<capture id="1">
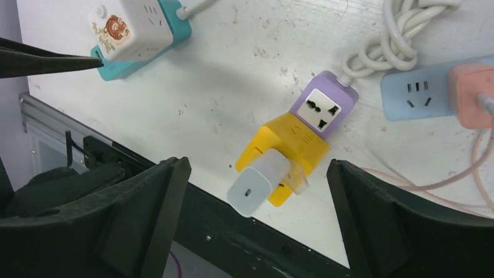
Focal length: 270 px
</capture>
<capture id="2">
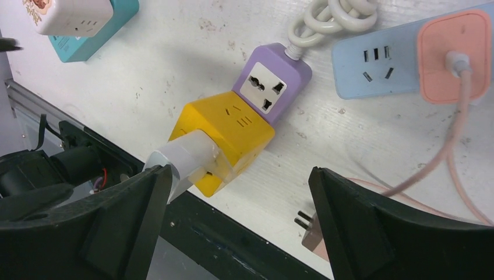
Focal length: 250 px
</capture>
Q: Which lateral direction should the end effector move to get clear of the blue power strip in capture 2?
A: left
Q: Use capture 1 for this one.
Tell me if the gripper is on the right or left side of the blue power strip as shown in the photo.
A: right
